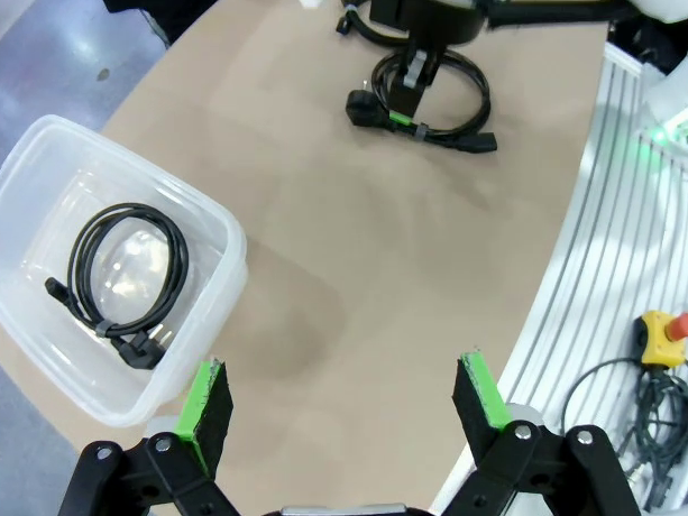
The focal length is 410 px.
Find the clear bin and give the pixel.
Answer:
(227, 252)

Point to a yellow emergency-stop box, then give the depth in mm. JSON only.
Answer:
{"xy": [664, 337], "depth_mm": 469}

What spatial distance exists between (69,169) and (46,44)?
235.9 centimetres

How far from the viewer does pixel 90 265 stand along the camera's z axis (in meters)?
0.398

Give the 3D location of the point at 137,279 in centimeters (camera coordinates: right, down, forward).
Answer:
(-23.4, 2.4, 41.9)

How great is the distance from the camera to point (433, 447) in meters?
0.369

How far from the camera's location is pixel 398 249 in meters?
0.426

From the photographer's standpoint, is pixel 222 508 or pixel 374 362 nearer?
pixel 222 508

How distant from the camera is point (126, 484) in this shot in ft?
0.272

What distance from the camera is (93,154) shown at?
376 millimetres

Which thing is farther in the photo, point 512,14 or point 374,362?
point 374,362

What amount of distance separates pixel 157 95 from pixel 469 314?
493 millimetres

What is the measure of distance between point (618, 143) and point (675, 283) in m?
0.284

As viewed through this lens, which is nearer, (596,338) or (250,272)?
(250,272)

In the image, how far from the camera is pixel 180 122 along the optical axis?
1.582 ft

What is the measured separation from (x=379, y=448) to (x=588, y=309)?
1.330ft

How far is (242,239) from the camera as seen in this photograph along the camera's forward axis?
32.3cm

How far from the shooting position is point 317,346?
1.315 feet

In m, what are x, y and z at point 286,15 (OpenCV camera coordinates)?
(-0.086, -0.367, 0.534)
